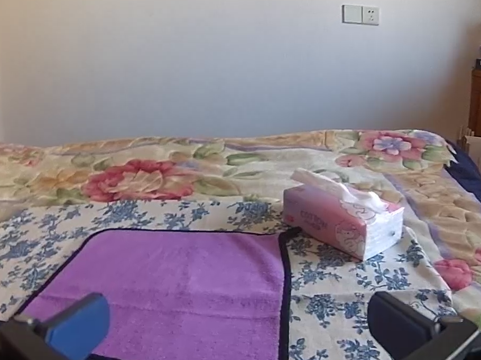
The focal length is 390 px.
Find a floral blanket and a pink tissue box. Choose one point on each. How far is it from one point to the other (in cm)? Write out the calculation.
Floral blanket: pixel (471, 271), depth ≈ 48.9 cm
Pink tissue box: pixel (363, 232), depth ≈ 47.8 cm
Difference across the image ≈ 18.8 cm
Depth difference = 48.9 - 47.8 = 1.1 cm
Straight-line distance = √(difference across the image² + depth difference²) = √(18.8² + 1.1²) = 18.8 cm
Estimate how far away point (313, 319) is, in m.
0.391
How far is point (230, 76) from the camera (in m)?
1.756
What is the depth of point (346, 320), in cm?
38.6
